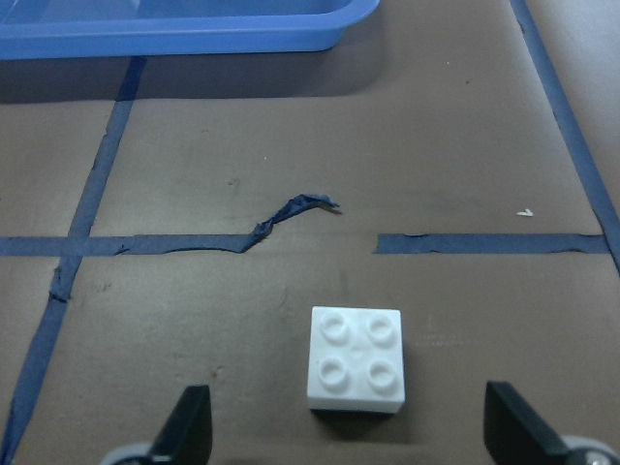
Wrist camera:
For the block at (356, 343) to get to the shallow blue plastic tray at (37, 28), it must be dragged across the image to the left.
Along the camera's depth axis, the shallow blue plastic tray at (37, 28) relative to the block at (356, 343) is farther.
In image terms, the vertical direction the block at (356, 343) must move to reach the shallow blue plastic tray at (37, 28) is up.
